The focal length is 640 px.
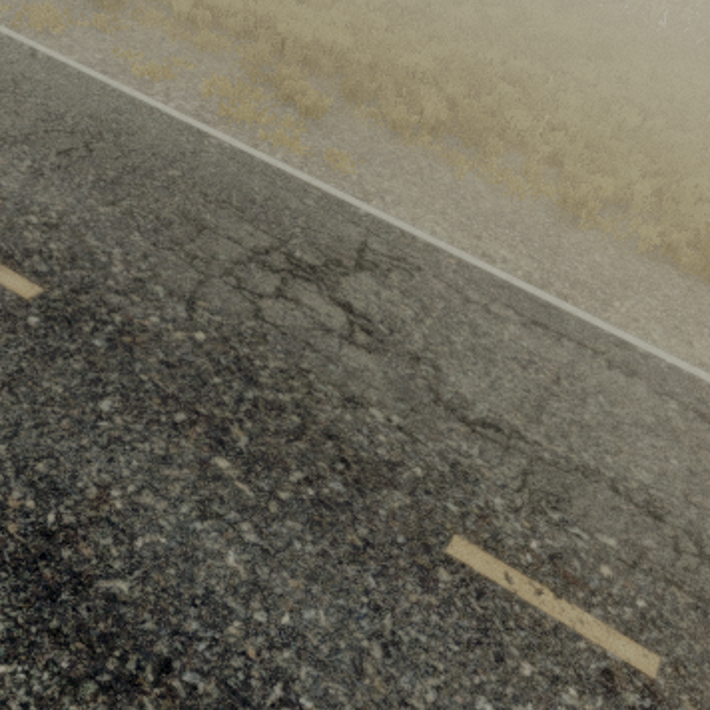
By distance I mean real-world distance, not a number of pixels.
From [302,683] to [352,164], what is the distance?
677 centimetres

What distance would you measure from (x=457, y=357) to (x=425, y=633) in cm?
272

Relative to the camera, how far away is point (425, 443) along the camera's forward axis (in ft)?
17.4

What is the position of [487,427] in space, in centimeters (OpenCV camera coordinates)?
(118, 64, 556)

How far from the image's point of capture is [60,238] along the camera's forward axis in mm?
6307

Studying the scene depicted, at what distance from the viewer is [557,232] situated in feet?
28.4

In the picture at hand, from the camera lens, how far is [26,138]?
292 inches

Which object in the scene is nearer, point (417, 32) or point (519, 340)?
point (519, 340)

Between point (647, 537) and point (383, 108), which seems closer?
point (647, 537)

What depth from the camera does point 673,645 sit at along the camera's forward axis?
4404 millimetres

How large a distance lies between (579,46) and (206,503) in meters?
14.1

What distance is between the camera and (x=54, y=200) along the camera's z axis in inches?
264

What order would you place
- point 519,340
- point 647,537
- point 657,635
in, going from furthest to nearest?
point 519,340 > point 647,537 > point 657,635

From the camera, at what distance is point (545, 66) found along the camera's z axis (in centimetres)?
1220

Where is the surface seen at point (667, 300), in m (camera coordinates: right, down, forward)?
(4.03, -0.70, 7.97)

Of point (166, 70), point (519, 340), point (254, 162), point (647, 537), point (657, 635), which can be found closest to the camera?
point (657, 635)

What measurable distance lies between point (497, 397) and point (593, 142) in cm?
671

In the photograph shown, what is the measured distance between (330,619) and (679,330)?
572 cm

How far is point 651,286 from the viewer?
813 centimetres

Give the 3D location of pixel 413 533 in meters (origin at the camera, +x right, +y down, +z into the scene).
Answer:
(0.45, 1.32, 4.69)

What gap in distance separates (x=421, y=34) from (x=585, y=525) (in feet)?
35.2

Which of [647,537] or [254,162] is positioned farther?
[254,162]

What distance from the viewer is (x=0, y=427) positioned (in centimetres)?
476
